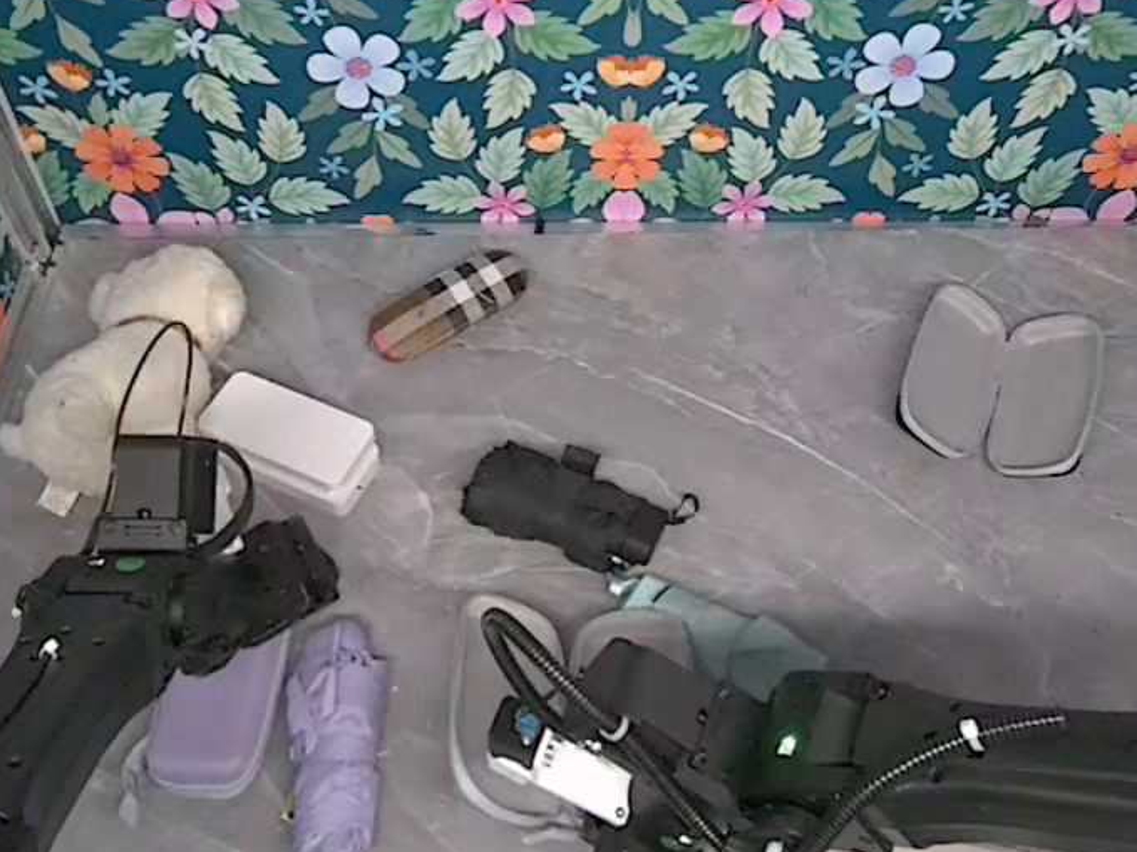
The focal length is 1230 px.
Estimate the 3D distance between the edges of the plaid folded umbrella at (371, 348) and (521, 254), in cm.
16.6
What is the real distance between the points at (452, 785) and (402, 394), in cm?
40.3
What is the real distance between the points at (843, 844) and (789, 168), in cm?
76.6
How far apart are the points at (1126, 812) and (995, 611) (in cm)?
50.0
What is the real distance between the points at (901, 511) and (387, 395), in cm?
45.8
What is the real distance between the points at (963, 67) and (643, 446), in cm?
45.3
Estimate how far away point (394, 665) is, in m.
0.94
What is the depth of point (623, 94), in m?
1.15
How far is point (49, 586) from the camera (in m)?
0.63
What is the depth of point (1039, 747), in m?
0.52
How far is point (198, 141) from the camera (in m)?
1.19
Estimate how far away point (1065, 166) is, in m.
1.21
